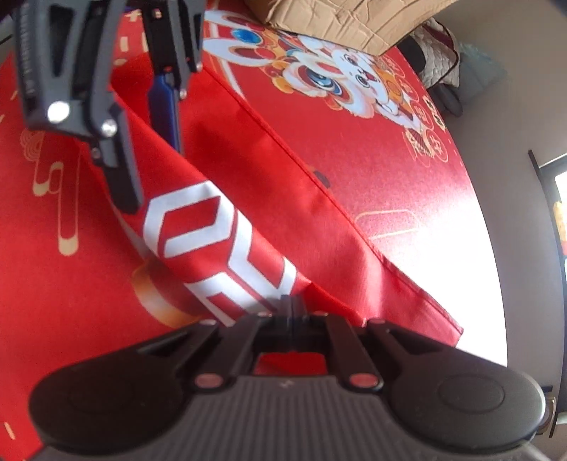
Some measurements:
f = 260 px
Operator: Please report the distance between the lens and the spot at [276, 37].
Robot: Along the camera's viewing axis, the spot at [276, 37] is 26.3 centimeters out.
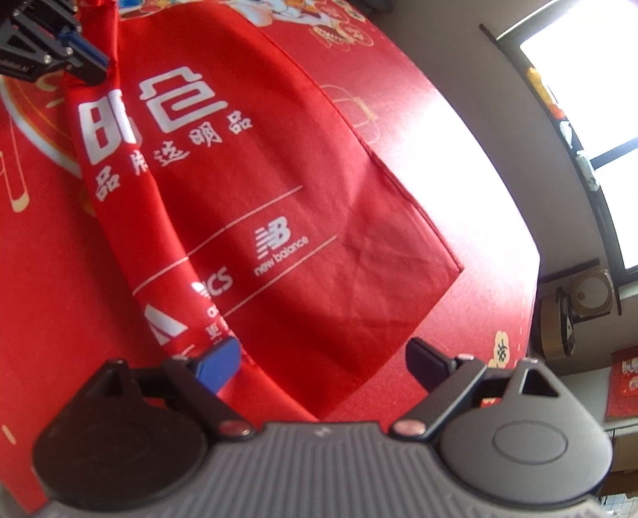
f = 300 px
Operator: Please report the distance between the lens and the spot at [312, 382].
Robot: Along the camera's viewing axis, the spot at [312, 382] is 16.8 centimeters out.
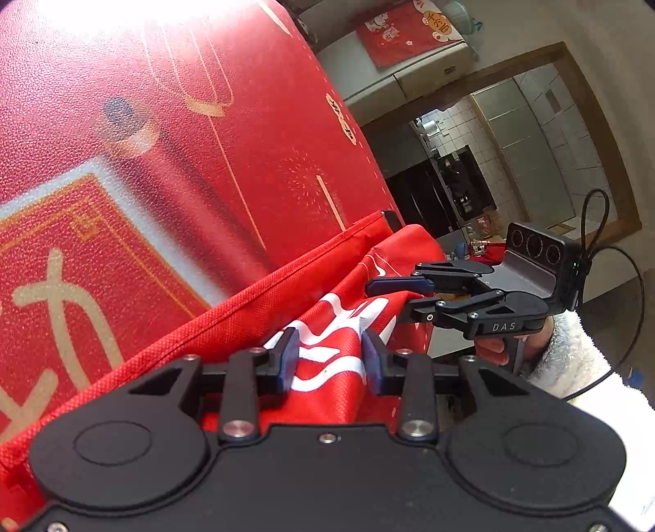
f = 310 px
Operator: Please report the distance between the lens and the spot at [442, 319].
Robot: Along the camera's viewing axis, the spot at [442, 319] is 20.8 centimeters out.
